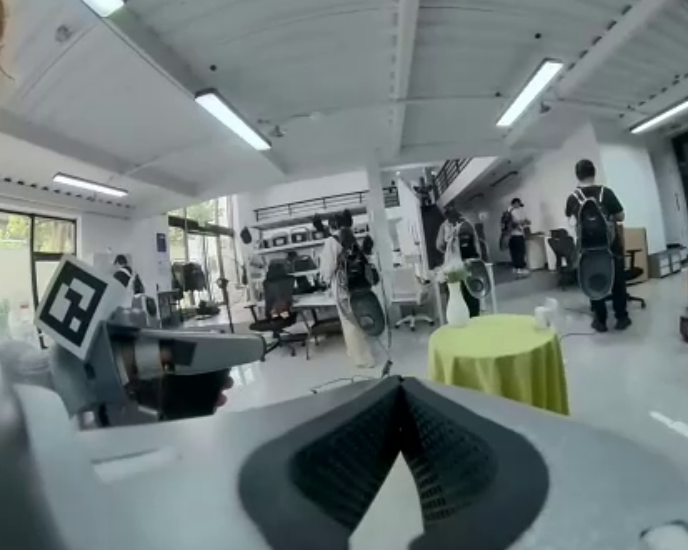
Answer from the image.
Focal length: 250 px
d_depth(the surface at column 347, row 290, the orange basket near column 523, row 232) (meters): not in the image
